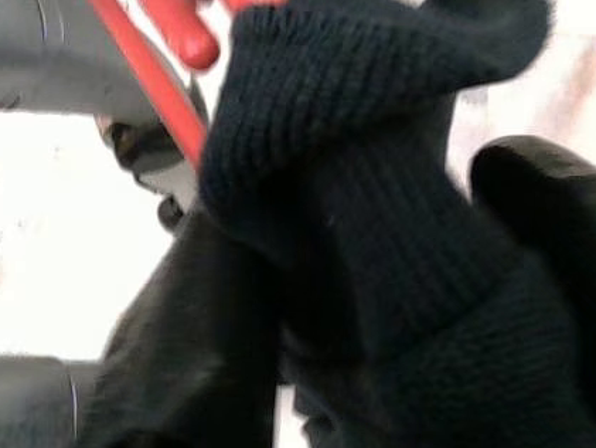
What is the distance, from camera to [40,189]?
0.996 m

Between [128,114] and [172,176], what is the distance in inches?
5.05

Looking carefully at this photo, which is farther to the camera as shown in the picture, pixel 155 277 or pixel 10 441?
pixel 10 441

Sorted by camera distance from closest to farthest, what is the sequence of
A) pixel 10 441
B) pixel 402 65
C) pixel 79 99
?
pixel 402 65, pixel 10 441, pixel 79 99

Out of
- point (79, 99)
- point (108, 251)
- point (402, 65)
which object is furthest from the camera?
point (108, 251)

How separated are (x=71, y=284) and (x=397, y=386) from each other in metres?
0.969

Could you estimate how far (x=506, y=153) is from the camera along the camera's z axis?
0.086 metres

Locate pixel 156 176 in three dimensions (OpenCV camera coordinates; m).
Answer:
(-0.136, -0.046, 0.562)

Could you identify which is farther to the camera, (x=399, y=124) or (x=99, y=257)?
(x=99, y=257)

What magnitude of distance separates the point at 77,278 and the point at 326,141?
38.07 inches

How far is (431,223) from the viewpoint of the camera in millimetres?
60

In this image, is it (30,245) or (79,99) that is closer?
(79,99)

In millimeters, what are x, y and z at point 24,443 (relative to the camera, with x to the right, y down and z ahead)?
(-132, 106, 289)

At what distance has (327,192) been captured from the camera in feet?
0.197

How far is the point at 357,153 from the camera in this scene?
0.059 m

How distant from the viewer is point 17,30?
35.2 centimetres

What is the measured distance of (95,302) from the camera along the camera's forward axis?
93.7 centimetres

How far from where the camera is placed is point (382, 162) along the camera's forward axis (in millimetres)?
59

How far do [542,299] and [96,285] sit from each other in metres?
0.953

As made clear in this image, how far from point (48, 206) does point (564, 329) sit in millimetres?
1029

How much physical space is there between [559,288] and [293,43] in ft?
0.136

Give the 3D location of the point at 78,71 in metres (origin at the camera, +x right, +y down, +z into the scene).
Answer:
(-0.149, -0.104, 0.398)

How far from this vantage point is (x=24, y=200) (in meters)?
0.996
